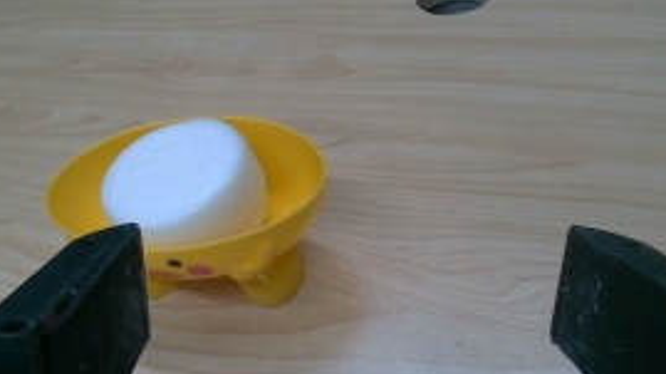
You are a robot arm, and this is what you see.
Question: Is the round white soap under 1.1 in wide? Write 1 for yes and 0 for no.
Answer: 0

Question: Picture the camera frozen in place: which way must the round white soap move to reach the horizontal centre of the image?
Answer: right

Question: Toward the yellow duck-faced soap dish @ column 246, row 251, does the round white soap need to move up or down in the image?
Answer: down

